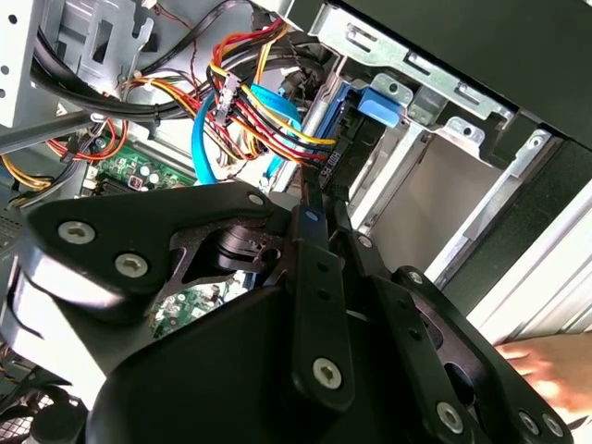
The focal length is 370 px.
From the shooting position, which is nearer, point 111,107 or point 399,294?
point 399,294

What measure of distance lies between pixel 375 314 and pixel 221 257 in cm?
4.7

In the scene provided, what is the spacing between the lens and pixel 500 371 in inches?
3.52

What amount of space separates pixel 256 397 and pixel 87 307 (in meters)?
0.03

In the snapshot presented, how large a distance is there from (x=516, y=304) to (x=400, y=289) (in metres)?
0.34

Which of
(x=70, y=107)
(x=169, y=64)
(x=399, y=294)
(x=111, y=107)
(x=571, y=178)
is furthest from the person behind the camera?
(x=169, y=64)

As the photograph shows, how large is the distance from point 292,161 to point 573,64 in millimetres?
111

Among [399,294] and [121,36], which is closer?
[399,294]

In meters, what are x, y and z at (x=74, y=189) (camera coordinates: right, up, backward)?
(-0.200, 0.028, -0.330)

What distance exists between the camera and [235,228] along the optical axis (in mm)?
106

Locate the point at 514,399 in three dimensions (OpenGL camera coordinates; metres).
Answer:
(0.050, -0.041, -0.082)

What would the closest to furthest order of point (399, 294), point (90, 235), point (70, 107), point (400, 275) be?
point (90, 235) → point (399, 294) → point (400, 275) → point (70, 107)

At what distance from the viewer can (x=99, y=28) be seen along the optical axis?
0.764 ft

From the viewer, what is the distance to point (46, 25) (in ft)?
0.87

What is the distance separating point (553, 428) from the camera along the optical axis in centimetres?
7.9

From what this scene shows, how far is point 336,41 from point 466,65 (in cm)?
4.6

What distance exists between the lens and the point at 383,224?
0.32m

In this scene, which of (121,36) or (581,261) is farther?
(581,261)

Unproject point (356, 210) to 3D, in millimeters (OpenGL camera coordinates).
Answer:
(29, 5, -173)

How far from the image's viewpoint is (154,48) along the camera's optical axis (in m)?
0.29

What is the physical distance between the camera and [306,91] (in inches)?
10.48

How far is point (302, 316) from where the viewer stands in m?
0.07

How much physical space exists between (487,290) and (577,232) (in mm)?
246
